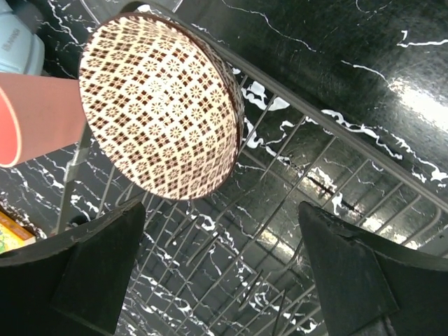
(1) The beige-brown patterned bowl near (161,105): how wide in centimetres?
Solution: 11.1 centimetres
(2) Say the depth of the beige-brown patterned bowl near (161,105). (in centimetres)
Solution: 21.3 centimetres
